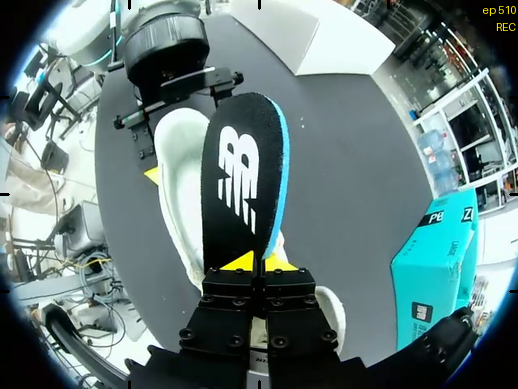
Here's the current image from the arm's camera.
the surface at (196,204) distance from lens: 160 millimeters.
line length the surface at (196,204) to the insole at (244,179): 78 millimeters.
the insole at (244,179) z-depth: 105 millimeters.
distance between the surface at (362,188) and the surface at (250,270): 246 millimeters.
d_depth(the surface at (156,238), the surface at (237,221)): 74 millimeters.
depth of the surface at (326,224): 228 millimeters.
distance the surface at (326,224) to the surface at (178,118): 220 millimeters.
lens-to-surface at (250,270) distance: 88 millimeters.
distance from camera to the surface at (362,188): 252 millimeters.
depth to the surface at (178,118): 104 millimeters.
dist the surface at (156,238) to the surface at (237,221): 146 millimeters.
